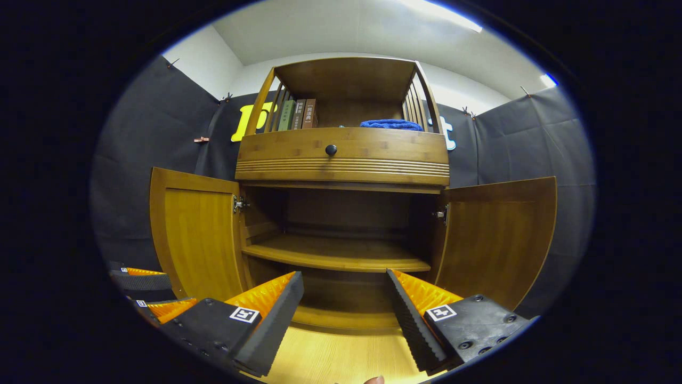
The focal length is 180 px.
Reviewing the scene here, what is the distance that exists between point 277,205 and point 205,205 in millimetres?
377

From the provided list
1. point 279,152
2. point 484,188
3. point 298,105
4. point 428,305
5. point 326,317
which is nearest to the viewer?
point 428,305

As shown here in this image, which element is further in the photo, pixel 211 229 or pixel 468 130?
pixel 468 130

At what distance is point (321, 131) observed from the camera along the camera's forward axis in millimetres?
383

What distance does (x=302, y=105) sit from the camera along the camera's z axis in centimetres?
63.0

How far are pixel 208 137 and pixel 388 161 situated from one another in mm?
1107

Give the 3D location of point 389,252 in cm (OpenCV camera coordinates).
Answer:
(15.3, 20.5, 51.4)

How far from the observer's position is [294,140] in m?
0.387

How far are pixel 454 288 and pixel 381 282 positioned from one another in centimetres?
55.9

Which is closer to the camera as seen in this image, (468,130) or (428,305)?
(428,305)

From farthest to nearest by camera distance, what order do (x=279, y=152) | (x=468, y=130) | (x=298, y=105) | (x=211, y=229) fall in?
(x=468, y=130)
(x=298, y=105)
(x=279, y=152)
(x=211, y=229)

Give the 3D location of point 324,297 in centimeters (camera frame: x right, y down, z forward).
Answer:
(-7.7, 49.5, 61.3)

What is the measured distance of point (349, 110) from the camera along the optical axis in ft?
2.577

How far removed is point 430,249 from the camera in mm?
392

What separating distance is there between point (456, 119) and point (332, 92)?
93.3 centimetres

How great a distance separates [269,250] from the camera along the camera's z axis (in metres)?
0.445

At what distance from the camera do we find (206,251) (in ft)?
0.865

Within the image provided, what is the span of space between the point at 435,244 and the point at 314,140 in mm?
415

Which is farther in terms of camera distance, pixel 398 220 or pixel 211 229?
pixel 398 220

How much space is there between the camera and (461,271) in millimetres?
246

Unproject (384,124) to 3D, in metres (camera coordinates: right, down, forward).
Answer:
(0.129, -0.247, 0.462)

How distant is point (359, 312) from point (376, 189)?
1.789 ft

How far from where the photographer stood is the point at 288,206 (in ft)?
2.450
